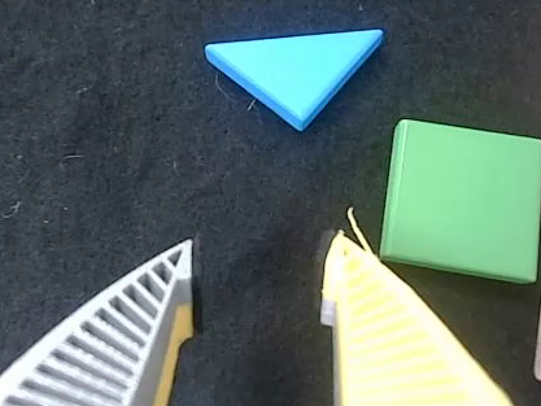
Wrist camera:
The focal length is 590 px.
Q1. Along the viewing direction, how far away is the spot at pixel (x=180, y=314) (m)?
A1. 0.12

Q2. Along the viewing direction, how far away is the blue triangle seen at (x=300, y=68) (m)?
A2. 0.16

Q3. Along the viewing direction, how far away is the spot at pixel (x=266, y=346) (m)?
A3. 0.15

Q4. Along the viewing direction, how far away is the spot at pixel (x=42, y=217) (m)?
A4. 0.16

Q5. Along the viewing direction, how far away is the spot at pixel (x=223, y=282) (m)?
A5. 0.15

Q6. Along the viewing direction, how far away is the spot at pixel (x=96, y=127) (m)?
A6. 0.16

